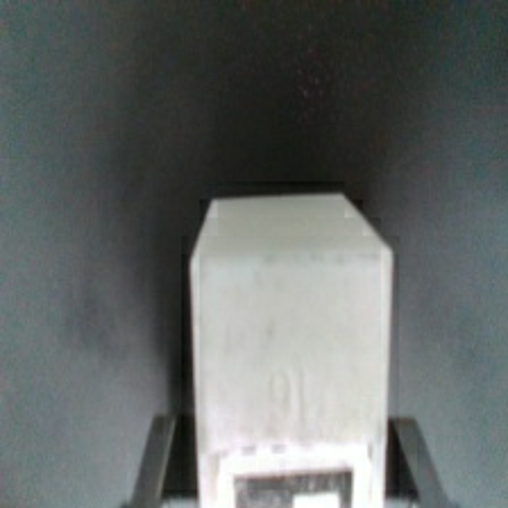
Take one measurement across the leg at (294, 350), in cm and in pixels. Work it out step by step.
True span ≈ 3.0 cm
Edges: (193, 350), (388, 350)
Span in the image = 388 - 193 = 195 px
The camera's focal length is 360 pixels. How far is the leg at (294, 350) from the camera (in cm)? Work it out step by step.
Depth = focal length × true span / span in the image = 360 × 3.0 / 195 = 5.5 cm
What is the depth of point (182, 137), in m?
0.080
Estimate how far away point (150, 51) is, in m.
0.077
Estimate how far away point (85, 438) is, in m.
0.086
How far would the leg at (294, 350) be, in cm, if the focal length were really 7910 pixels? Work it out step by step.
Depth = focal length × true span / span in the image = 7910 × 3.0 / 195 = 121.7 cm
